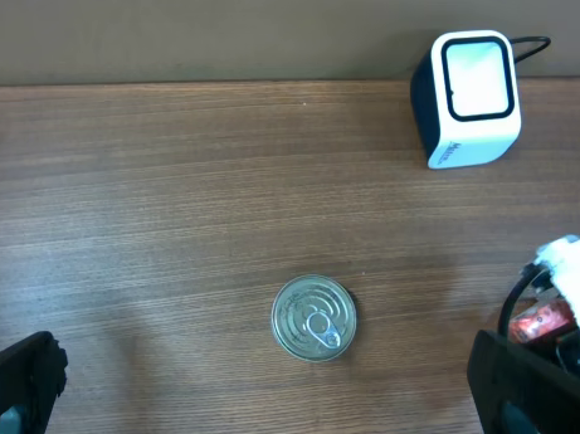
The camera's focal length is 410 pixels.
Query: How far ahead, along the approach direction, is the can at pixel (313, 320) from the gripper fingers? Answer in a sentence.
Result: The along-axis distance from the fingertips to the can at pixel (313, 320) works out to 20.9 cm.
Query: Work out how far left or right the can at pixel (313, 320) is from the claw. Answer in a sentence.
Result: The lateral move that lines the hand up with the can at pixel (313, 320) is 4.2 cm right.
